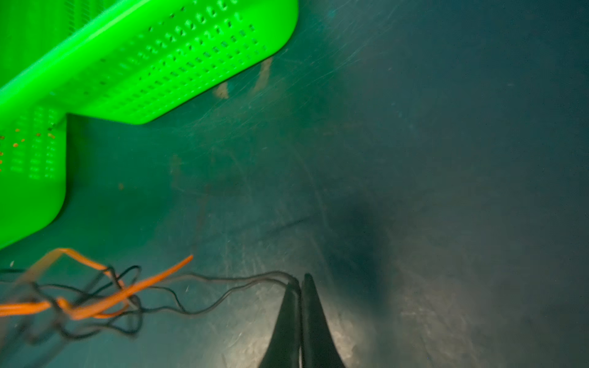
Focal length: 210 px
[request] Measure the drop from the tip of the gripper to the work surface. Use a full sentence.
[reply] The tool tip's height over the work surface is 4.9 cm.
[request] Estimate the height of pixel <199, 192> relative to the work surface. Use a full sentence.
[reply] Pixel <199, 192> is 0.0 cm above the work surface.
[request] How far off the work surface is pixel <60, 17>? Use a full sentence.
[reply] Measured up from the work surface, pixel <60, 17> is at 5.2 cm.
